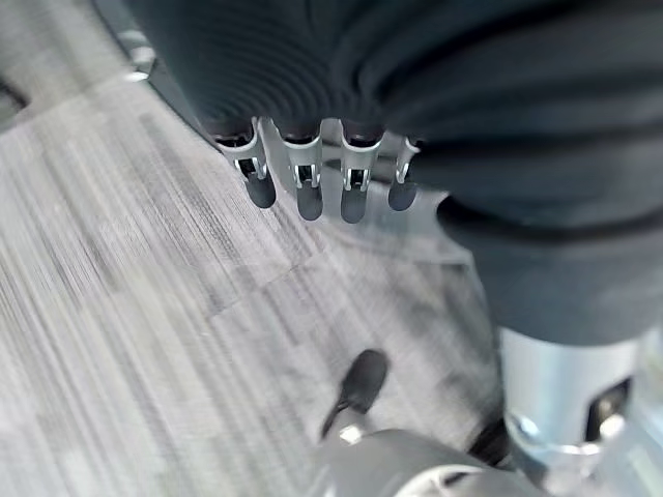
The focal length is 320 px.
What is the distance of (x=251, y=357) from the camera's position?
0.56 metres

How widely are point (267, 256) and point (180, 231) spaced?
158 millimetres

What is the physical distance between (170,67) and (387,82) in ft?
0.16

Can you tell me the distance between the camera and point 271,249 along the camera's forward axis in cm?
58.0

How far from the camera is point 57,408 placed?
51.9 cm

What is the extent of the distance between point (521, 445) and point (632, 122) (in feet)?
0.62

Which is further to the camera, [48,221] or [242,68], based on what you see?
[48,221]

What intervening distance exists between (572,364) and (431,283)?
47.4cm

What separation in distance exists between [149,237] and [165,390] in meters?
0.26

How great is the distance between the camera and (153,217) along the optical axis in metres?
0.57

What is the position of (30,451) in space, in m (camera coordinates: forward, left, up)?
(0.505, 0.487, -0.292)

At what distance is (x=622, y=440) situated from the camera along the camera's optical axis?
440mm

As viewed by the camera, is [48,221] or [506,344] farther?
[48,221]

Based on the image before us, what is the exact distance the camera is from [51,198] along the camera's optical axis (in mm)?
567

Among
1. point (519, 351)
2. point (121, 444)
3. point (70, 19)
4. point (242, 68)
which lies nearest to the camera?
point (242, 68)

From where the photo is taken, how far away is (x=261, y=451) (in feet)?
1.74

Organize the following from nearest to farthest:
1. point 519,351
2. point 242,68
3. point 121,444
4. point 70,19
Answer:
point 242,68 < point 519,351 < point 121,444 < point 70,19

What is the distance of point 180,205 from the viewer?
57.9 centimetres

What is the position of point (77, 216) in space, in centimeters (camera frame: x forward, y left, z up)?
(56.8, 45.8, 8.8)

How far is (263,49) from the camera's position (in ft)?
0.20

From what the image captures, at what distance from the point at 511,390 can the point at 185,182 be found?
0.60 m

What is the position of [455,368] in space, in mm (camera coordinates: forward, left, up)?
(573, -205, -178)
